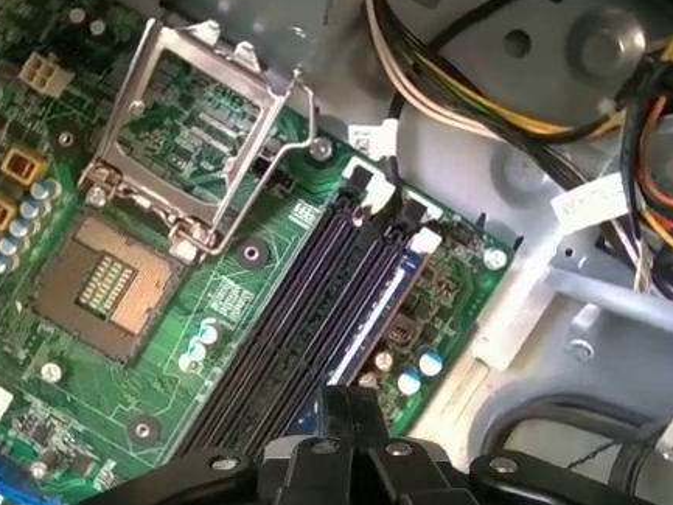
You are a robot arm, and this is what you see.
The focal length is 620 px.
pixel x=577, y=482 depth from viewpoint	107 mm.
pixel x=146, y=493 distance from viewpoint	99 mm.
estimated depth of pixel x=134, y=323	212 mm.
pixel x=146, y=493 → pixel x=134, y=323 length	120 mm.
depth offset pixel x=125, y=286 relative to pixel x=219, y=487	108 mm.
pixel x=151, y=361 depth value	216 mm.
